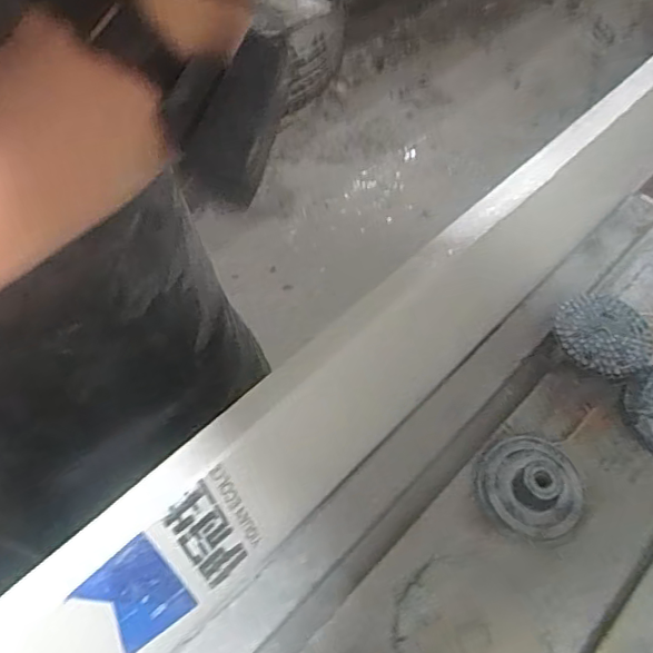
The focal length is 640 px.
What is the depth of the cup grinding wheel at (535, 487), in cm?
45.5
